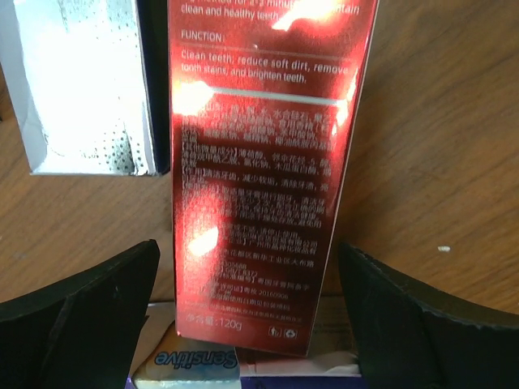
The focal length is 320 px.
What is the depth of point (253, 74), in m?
0.09
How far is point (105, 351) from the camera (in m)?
0.10
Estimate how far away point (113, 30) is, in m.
0.09
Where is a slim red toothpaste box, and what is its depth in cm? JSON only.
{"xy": [268, 72], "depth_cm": 8.8}
